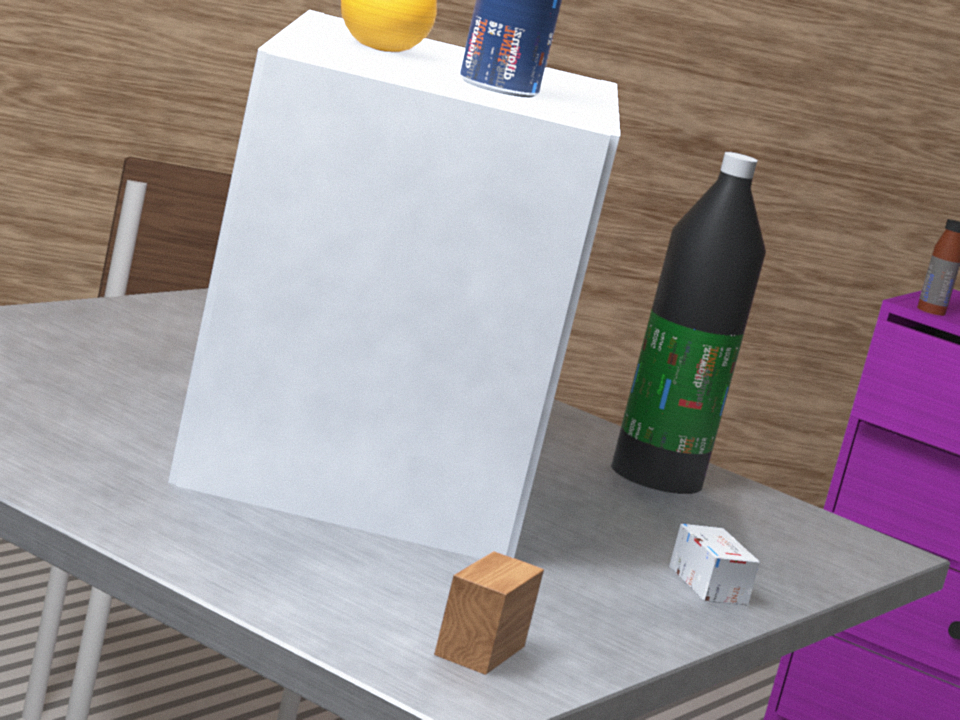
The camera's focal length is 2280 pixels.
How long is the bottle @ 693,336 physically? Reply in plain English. Measured along its longest side, the bottle @ 693,336 is about 32 centimeters.
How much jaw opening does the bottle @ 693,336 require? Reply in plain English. Width-wise, the bottle @ 693,336 comes in at 9 centimeters.
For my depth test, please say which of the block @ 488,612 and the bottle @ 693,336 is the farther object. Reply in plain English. Depth comparison of the block @ 488,612 and the bottle @ 693,336: the farther is the bottle.
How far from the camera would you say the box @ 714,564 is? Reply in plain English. Seen from the camera, the box @ 714,564 lies at a depth of 182 centimeters.
